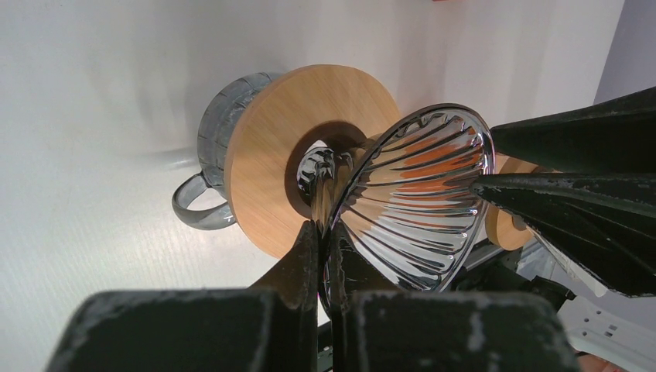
- farther from camera (the dripper near (418, 193) vs the mug near (216, 132)): the mug
- estimated 3D distance, the dripper near (418, 193) to the mug near (216, 132): 143 mm
- the surface at (627, 222)-to-surface at (287, 54) depth gap: 146 mm
- which farther the surface at (614, 29) vs the surface at (2, 211): the surface at (614, 29)
